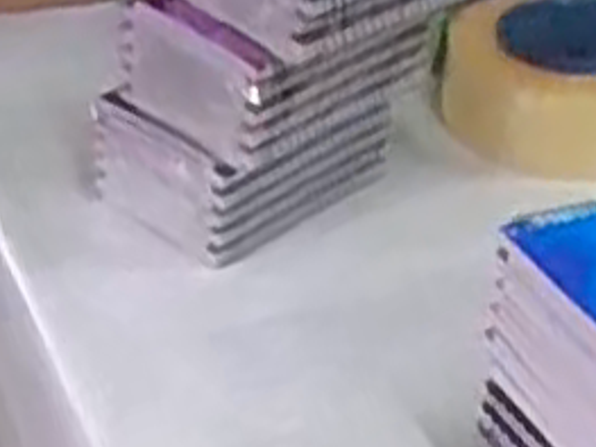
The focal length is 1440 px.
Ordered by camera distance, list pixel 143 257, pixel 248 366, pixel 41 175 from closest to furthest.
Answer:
pixel 248 366, pixel 143 257, pixel 41 175

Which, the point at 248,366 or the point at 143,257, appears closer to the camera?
the point at 248,366

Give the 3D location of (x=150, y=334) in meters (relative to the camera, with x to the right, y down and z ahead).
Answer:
(-0.067, 0.051, 0.654)

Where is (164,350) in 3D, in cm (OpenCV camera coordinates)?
(-6.0, 5.7, 64.2)

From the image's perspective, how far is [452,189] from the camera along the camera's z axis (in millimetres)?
721

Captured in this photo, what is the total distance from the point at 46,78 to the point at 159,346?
0.266 m

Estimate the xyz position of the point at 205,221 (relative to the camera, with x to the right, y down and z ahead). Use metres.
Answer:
(-0.043, -0.001, 0.660)

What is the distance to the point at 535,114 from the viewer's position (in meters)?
0.733

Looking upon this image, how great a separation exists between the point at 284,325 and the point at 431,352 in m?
0.070

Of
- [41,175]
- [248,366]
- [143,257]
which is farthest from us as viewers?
[41,175]

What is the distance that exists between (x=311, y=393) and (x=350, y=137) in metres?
0.147

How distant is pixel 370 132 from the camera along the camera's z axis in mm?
705

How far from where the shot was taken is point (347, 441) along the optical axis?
0.566m

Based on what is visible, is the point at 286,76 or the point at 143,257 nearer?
the point at 286,76

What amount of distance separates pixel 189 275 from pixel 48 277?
79 mm

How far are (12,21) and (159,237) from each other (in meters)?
0.221

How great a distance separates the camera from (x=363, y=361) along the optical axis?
0.619 metres

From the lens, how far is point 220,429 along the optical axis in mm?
592

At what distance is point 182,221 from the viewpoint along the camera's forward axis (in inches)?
26.87

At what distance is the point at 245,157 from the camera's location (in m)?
0.645

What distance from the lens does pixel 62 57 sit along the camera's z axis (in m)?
0.836

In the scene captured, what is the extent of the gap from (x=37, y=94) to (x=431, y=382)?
36.7cm
